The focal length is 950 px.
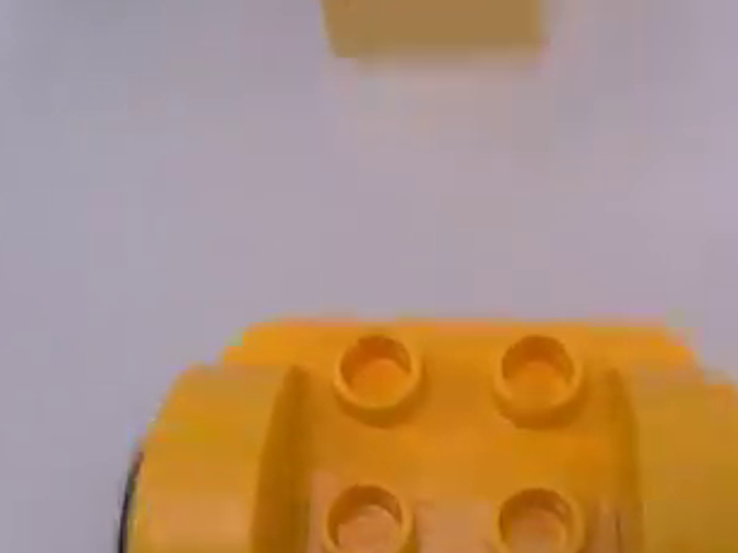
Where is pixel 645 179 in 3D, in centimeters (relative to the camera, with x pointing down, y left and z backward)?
(-1.3, -3.8, -13.1)

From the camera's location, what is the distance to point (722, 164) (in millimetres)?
130

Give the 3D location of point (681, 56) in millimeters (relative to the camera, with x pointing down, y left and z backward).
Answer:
(-32, -46, -141)

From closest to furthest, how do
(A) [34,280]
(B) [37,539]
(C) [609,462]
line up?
(C) [609,462], (B) [37,539], (A) [34,280]

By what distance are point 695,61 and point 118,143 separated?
0.288 feet

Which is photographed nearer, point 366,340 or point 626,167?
point 366,340

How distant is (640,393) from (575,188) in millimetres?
56

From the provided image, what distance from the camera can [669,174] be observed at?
0.130 meters

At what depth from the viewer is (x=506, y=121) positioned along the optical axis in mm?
140

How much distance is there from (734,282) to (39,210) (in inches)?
3.97

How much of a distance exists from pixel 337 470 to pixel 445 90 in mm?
76

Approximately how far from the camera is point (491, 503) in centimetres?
8.3

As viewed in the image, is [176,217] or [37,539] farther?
[176,217]

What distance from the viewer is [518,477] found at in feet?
0.275

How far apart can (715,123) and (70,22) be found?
0.348 ft

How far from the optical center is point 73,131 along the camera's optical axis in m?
0.155

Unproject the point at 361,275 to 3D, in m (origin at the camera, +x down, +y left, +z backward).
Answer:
(0.000, 0.001, -0.131)

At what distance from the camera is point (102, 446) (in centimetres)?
12.5

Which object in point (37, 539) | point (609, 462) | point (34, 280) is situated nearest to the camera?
point (609, 462)

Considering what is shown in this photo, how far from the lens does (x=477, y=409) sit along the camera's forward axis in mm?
88

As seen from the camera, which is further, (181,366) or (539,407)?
(181,366)

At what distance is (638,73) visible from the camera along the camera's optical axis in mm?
141
